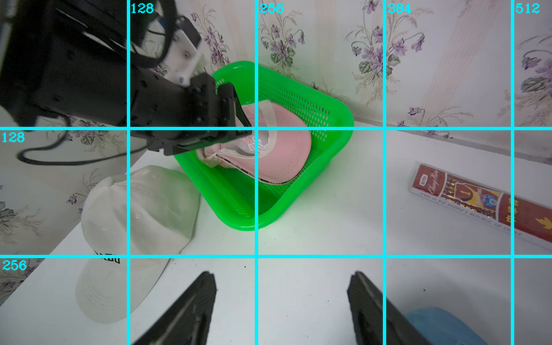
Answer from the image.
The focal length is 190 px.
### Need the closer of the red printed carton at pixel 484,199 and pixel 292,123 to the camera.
red printed carton at pixel 484,199

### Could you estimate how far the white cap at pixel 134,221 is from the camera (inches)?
12.0

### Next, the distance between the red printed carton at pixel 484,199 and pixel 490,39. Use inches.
8.3

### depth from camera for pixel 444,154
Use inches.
13.8

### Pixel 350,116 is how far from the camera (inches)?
12.5

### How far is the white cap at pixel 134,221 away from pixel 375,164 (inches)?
16.7

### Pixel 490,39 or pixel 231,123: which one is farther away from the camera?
pixel 490,39

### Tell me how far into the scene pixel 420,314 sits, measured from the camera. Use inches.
8.4

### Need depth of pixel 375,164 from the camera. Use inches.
14.5

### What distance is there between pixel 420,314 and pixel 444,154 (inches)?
10.5

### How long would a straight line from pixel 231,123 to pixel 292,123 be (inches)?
8.5

